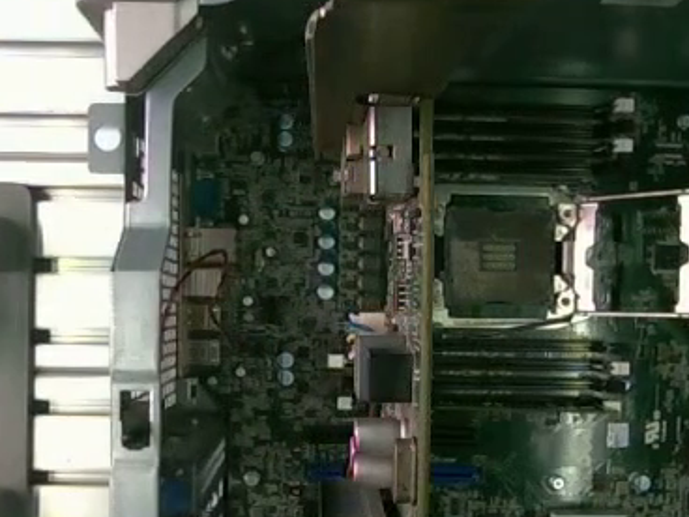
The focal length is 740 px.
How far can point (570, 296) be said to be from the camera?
1.280 ft

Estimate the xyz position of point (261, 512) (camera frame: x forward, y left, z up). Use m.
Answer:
(0.383, 0.045, -0.136)

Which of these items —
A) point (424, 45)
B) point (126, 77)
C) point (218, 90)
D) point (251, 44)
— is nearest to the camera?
point (424, 45)

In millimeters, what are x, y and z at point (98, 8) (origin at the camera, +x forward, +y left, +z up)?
(256, 83, 84)

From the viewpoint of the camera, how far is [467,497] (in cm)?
38.7

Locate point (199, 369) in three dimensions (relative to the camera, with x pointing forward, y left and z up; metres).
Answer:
(0.374, 0.075, -0.057)

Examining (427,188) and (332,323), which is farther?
(332,323)

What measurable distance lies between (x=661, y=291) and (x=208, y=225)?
243mm

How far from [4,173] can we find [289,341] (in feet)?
0.606

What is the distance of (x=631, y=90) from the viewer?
40.2 cm

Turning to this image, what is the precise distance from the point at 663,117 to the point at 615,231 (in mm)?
67

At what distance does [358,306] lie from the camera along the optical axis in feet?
1.279

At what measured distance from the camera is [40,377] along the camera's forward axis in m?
0.404

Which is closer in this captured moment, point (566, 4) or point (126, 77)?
point (126, 77)

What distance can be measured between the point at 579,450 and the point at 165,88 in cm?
28.0

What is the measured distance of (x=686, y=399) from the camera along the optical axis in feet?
1.294

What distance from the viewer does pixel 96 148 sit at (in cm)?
26.0

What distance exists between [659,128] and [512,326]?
132mm

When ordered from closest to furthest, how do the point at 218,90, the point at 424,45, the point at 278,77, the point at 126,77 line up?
1. the point at 424,45
2. the point at 126,77
3. the point at 218,90
4. the point at 278,77

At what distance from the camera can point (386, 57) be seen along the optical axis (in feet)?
0.361

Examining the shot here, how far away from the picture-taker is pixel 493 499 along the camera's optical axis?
38.7 cm

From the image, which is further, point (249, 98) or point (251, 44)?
point (249, 98)

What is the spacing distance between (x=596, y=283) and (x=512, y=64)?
0.390 ft
